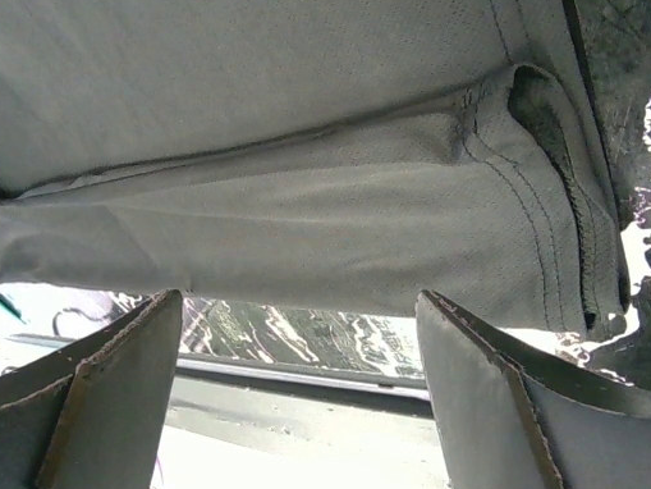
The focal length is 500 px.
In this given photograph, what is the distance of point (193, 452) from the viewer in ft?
2.20

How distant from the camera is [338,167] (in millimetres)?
210

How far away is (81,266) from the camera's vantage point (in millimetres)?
405

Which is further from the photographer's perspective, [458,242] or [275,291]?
[275,291]

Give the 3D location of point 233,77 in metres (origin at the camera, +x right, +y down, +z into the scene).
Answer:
(-0.038, -0.069, 0.203)

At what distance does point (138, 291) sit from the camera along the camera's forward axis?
385 millimetres

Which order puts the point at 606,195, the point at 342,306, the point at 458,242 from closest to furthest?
1. the point at 606,195
2. the point at 458,242
3. the point at 342,306

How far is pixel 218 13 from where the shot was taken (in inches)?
7.29

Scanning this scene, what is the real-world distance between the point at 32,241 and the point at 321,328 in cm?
27.6

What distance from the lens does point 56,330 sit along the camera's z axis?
0.57 meters

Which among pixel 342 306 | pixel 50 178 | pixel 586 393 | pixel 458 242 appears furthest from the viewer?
pixel 50 178

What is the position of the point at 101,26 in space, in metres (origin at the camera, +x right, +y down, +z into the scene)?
(-0.099, -0.097, 0.214)

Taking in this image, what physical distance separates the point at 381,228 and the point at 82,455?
0.17m

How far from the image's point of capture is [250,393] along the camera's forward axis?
1.428ft

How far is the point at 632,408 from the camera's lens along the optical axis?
6.3cm

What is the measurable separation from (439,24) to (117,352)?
131mm

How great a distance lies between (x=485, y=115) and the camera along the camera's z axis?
16.3 centimetres

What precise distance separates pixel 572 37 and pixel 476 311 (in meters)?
0.13

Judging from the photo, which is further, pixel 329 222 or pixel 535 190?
pixel 329 222

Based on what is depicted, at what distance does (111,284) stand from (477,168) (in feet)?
1.04

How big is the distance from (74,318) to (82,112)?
318mm

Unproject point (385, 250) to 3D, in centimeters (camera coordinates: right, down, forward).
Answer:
(2.8, 0.3, 23.8)

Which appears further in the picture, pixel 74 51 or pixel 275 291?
pixel 275 291
